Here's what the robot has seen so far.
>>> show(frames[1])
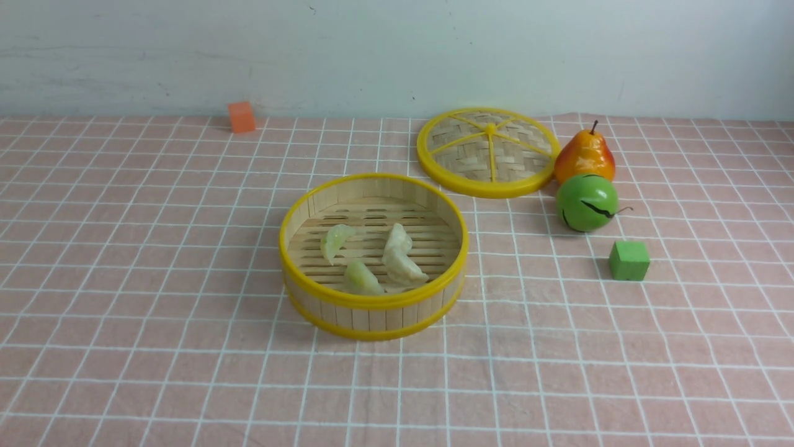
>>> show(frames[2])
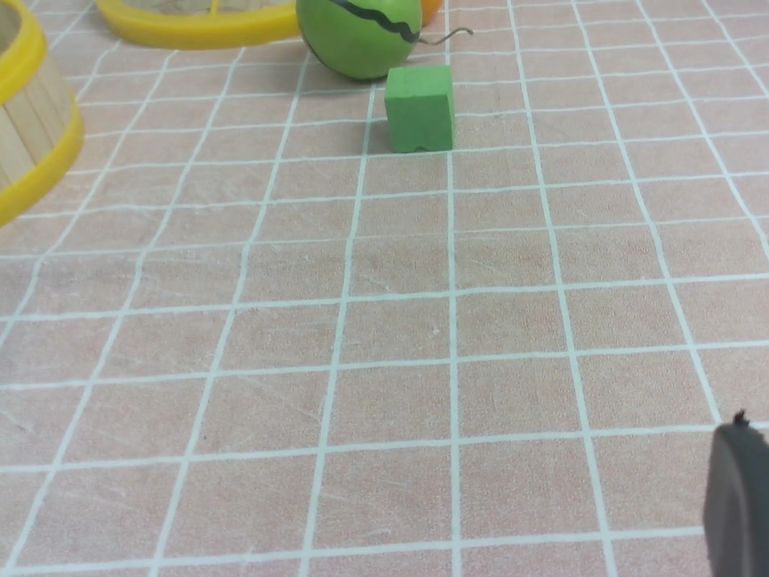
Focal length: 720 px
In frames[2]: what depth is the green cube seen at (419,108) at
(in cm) It's 38.6 cm away.
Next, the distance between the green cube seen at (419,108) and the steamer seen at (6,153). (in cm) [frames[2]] Straight line: 20.8 cm.
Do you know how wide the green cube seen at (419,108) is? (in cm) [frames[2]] Around 3.6 cm, I'd say.
